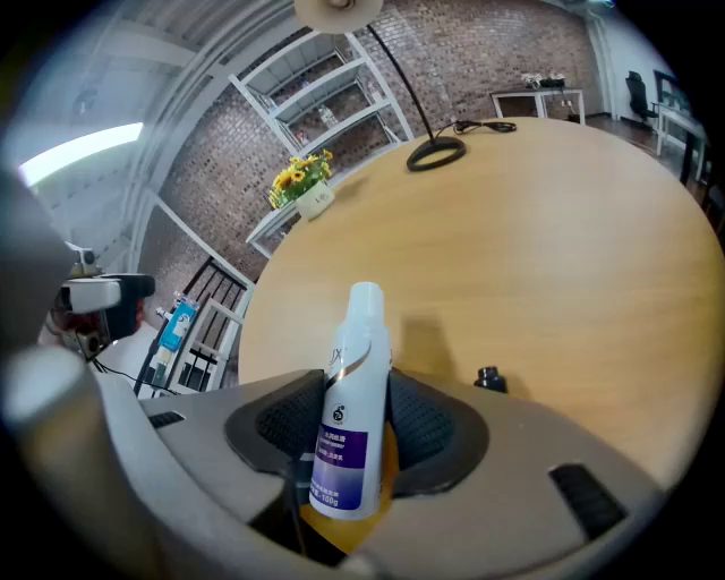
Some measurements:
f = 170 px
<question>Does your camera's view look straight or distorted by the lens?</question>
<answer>Distorted, like a fisheye lens</answer>
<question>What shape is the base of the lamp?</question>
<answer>The lamp's base is a round ring.</answer>
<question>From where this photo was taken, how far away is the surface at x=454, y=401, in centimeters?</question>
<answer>The surface at x=454, y=401 lies at roughly 5.5 cm from the camera.</answer>
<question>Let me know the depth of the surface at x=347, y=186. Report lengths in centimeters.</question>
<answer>Measured from the camera, the surface at x=347, y=186 is 56.0 cm away.</answer>
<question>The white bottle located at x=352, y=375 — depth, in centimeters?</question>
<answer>The white bottle located at x=352, y=375 appears at a camera distance of 8.7 cm.</answer>
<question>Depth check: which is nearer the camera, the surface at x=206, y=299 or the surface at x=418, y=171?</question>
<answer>Of the surface at x=206, y=299 and the surface at x=418, y=171, the lower depth value goes to the surface at x=418, y=171.</answer>
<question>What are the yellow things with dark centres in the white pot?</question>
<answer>Sunflowers</answer>
